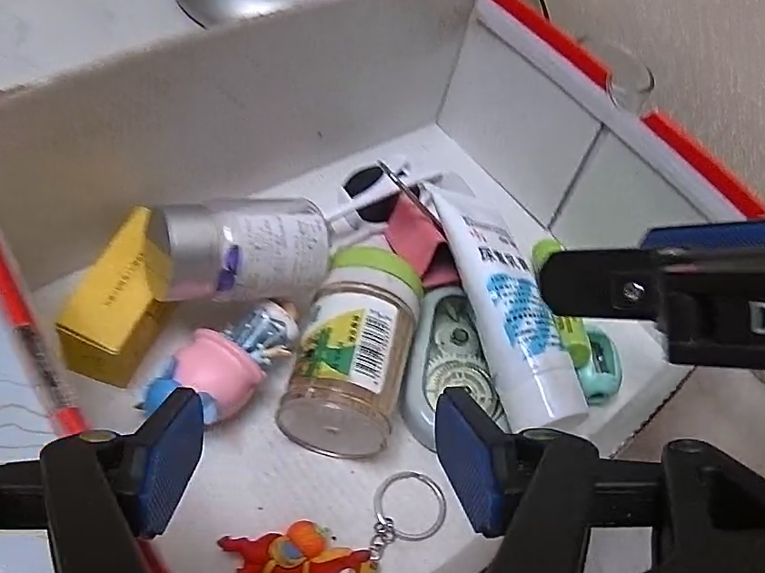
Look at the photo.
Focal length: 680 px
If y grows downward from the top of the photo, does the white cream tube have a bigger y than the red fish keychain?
no
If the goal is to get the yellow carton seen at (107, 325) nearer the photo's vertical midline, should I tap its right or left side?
left
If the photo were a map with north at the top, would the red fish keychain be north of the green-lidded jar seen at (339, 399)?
no
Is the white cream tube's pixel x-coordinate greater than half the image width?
yes
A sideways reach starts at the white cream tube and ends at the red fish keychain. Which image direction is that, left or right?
left
